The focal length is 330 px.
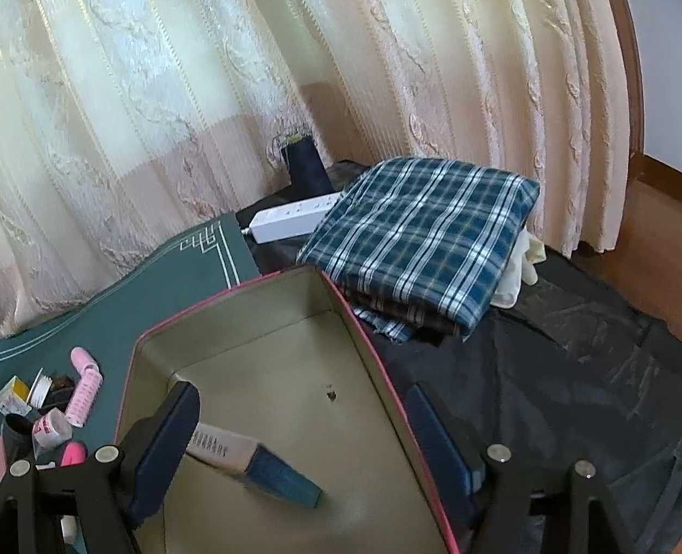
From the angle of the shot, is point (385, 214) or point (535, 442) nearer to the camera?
point (535, 442)

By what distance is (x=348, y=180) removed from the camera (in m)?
0.516

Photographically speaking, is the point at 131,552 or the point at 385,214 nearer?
the point at 131,552

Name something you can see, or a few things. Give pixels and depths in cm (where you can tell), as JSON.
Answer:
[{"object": "white power strip", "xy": [293, 217], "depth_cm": 42.4}, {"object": "cream curtain", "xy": [147, 90], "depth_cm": 39.3}, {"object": "dark thread spool", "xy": [306, 164]}, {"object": "folded plaid cloth", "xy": [422, 236], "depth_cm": 24.5}, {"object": "tin", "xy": [363, 461], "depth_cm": 18.2}]

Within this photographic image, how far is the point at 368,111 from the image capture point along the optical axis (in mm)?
465

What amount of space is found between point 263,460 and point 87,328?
47.4 cm

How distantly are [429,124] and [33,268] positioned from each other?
2.509 feet

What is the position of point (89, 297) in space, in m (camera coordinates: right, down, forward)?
(-0.465, 0.031, 0.491)

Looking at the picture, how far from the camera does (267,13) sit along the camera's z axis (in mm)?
410

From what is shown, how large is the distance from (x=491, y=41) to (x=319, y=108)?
1.315 feet

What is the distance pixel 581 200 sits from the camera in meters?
0.887

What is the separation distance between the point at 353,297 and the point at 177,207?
39.9cm

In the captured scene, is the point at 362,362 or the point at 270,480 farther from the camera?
the point at 362,362

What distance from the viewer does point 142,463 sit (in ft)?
0.203

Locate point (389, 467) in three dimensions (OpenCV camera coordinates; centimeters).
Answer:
(3.2, 11.3, 17.5)

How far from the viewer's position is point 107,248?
1.500 ft

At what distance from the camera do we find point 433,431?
0.283ft

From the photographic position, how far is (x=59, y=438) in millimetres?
229
